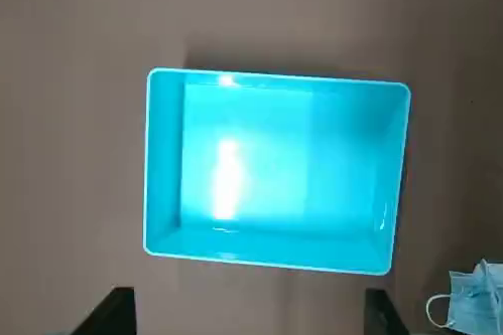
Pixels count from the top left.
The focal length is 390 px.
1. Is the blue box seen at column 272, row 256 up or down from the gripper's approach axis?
down
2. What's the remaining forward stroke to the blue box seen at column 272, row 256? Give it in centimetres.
35.8 cm
